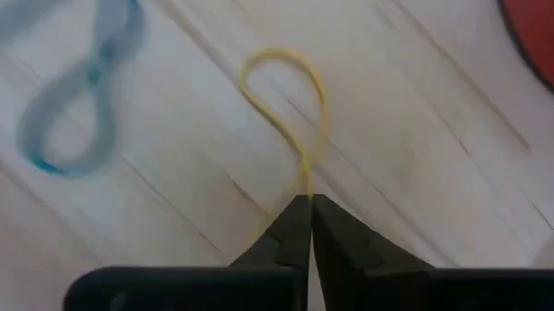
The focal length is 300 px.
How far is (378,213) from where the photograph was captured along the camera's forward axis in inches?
4.85

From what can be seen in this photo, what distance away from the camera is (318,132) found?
0.406 ft

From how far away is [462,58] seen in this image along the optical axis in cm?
13.0

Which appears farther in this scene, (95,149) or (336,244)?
(95,149)

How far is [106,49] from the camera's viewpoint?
12.0 cm

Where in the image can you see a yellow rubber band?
(283,96)

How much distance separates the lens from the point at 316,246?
0.309ft

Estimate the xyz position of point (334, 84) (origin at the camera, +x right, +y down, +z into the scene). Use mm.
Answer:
(24, -29, 125)

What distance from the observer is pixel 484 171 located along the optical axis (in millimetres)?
127

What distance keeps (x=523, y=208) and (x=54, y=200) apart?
0.630 ft

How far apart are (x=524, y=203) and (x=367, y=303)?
0.12 metres

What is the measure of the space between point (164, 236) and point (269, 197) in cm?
4.3

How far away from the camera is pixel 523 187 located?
12.8cm

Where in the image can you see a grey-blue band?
(76, 106)

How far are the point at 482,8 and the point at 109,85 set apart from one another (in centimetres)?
16.4

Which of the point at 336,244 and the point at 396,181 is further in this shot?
the point at 396,181

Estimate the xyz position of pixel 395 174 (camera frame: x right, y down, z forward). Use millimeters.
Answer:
(49, 8, 125)

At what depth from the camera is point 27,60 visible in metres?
0.12
